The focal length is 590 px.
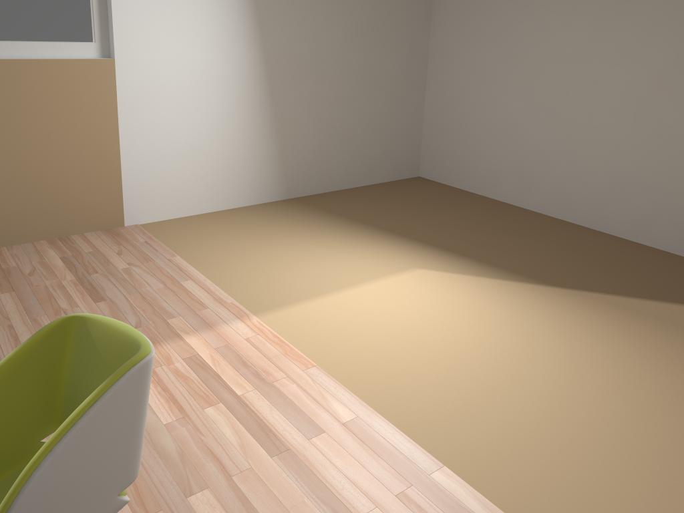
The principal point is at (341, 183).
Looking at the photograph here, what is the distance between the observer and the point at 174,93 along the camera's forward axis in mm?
4668

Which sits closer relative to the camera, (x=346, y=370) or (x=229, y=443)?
(x=229, y=443)

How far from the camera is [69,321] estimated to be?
160cm

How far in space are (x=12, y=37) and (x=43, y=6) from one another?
0.30m

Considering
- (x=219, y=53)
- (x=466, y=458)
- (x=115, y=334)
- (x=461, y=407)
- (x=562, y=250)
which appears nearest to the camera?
(x=115, y=334)

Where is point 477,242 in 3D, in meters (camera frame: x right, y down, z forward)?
(1.07, 0.46, 4.64)

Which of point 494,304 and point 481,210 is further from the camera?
point 481,210

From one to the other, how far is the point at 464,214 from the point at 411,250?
3.66 feet

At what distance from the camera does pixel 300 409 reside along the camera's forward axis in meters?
2.53

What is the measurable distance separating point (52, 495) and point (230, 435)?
116cm

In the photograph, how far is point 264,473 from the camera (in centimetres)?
216

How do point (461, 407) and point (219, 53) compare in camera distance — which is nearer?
point (461, 407)

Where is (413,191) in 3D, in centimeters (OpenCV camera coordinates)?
(73, 8, 603)

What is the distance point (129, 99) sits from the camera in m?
4.46

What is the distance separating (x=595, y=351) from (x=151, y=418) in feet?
7.31

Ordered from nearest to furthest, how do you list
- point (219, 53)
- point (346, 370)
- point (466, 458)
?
1. point (466, 458)
2. point (346, 370)
3. point (219, 53)

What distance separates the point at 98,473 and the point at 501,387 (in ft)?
6.33

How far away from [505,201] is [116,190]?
3.56 meters

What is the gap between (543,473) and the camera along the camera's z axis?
7.27ft

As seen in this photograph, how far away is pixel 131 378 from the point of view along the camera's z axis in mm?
1397

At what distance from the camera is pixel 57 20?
4.14 m

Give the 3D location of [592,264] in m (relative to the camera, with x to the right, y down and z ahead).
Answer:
(1.83, 0.59, 4.28)

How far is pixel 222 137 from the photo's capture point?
16.5 ft
